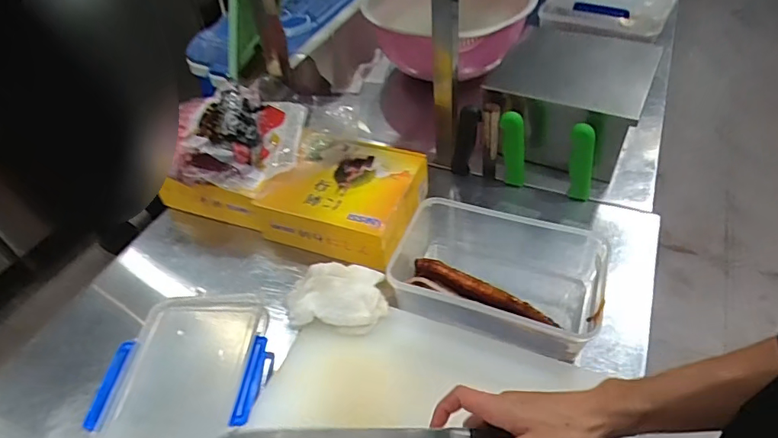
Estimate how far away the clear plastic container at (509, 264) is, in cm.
64.9
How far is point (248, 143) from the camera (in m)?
0.714
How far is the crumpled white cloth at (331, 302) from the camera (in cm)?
61.8
